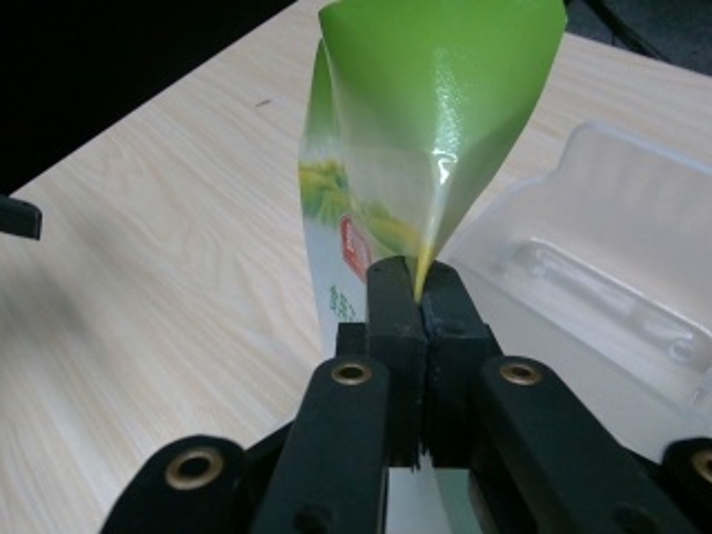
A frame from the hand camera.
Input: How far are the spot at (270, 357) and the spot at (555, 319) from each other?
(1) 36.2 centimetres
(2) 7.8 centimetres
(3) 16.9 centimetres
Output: 3
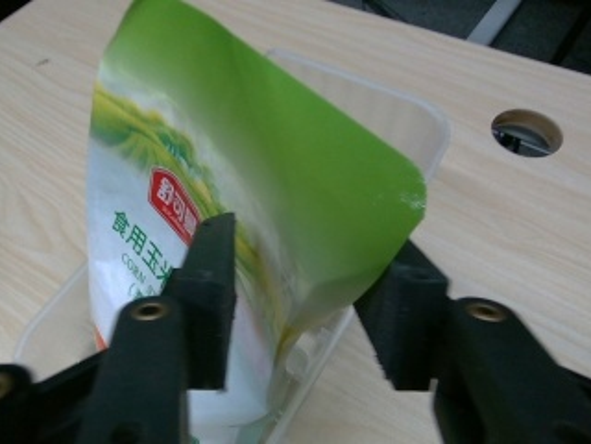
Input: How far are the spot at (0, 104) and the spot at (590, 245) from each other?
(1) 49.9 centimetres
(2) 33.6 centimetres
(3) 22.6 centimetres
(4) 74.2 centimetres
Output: 1
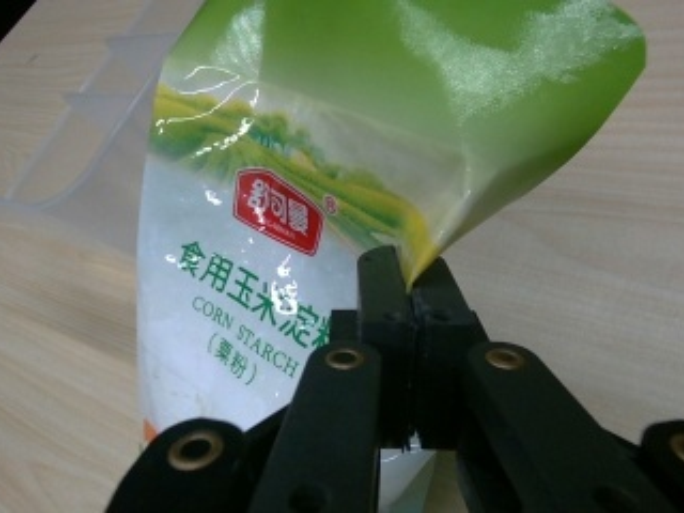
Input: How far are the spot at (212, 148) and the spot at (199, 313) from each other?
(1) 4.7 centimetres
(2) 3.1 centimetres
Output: 1
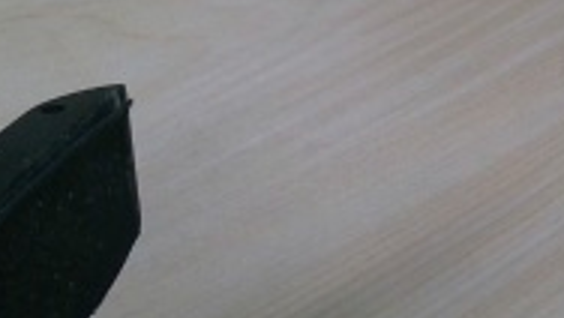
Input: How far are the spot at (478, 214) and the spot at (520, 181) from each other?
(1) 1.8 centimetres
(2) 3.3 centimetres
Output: 1
